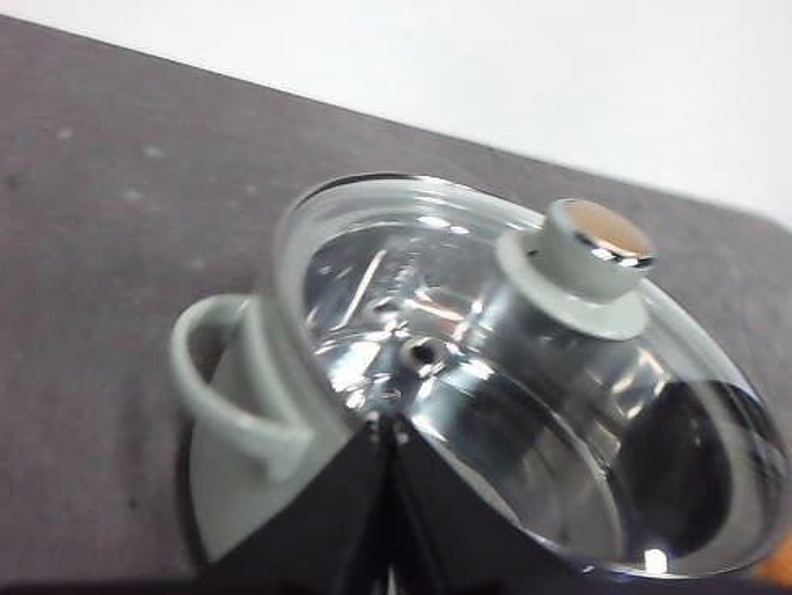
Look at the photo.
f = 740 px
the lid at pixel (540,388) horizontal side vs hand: Right
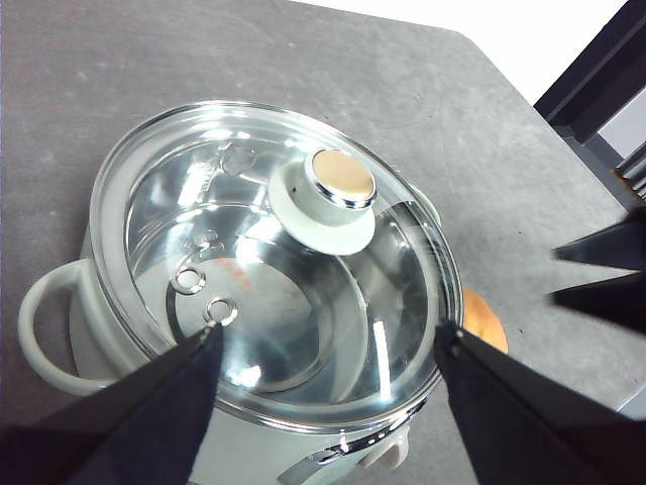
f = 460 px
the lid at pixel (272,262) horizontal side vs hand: Left
